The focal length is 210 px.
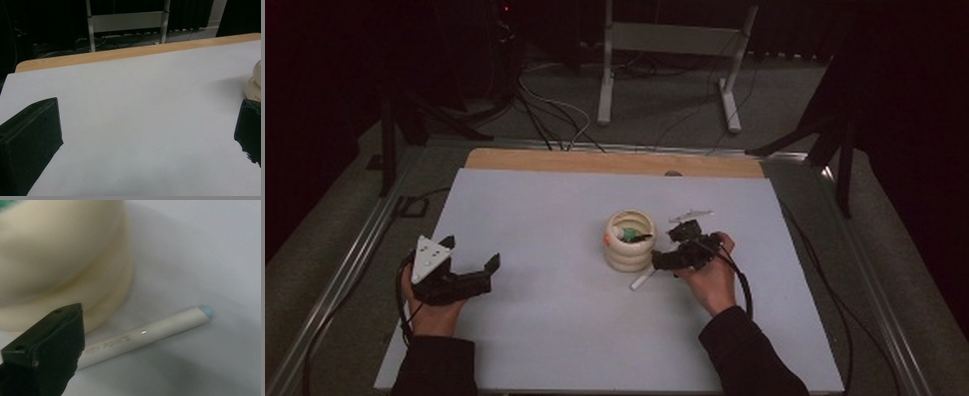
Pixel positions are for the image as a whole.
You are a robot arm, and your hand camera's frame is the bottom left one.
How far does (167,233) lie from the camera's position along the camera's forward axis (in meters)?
0.17

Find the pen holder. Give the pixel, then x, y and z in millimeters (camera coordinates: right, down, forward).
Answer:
[43,255], at (-25, -12, 64)

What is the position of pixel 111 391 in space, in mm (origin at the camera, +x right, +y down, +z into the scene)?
(-12, 59, 131)

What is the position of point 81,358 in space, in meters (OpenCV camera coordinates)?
(-0.029, 0.037, 0.129)

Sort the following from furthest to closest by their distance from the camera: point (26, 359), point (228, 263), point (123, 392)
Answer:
point (228, 263) → point (123, 392) → point (26, 359)

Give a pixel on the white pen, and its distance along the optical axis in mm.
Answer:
[144, 334], 132 mm

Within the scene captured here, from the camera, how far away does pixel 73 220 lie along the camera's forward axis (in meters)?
0.07

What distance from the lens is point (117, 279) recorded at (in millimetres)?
119

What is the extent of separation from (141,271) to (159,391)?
86 millimetres

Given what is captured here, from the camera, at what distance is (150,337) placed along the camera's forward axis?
0.13 metres

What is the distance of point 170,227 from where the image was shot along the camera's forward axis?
0.566 ft

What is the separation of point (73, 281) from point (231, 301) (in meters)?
0.12

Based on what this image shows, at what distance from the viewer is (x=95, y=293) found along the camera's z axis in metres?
0.10

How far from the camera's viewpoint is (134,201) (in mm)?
184

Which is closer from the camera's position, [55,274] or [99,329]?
[55,274]

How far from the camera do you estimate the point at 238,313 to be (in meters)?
0.14

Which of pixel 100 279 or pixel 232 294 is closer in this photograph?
pixel 100 279

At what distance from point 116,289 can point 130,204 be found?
0.10 metres
